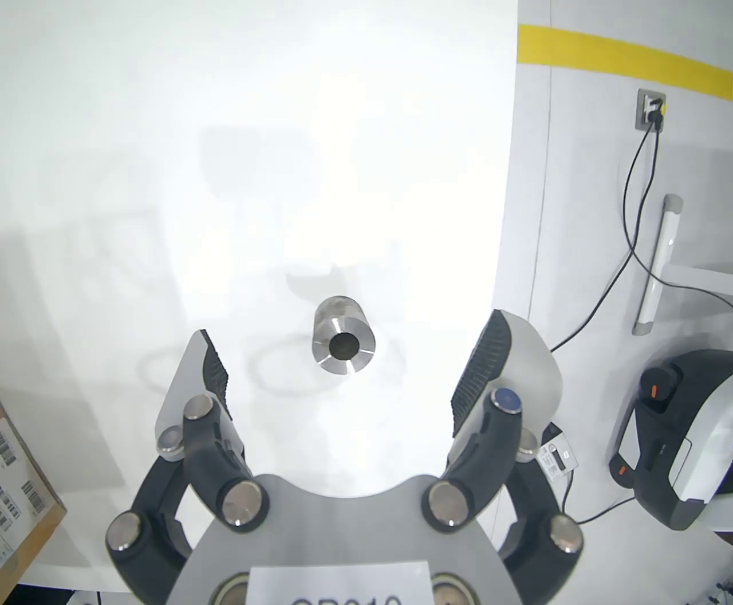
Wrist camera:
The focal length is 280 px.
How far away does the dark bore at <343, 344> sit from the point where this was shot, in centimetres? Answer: Around 16.1 cm.
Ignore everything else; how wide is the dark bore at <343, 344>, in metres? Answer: Around 0.017 m.
